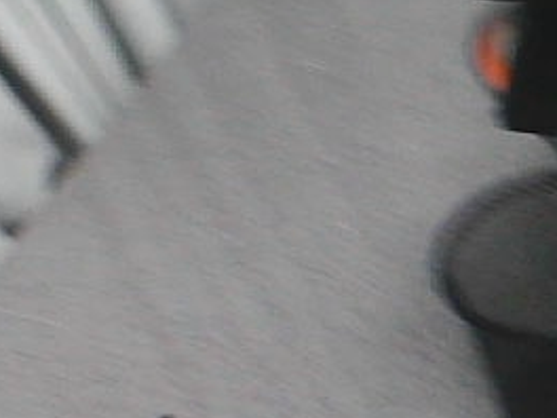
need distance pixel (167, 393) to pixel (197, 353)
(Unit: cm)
My estimate is 3.0 centimetres.
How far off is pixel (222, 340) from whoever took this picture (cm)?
About 58.8 centimetres from the camera.
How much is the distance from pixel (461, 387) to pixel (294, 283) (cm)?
Best guess: 12.8 centimetres.
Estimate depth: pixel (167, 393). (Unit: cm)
The depth is 57.0 centimetres.
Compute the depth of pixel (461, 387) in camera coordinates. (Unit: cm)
Maybe 51.0 centimetres.
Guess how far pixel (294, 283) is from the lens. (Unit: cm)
About 60.4 centimetres.
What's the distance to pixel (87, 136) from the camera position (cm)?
82.5 centimetres.
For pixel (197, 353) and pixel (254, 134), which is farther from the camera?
It's pixel (254, 134).
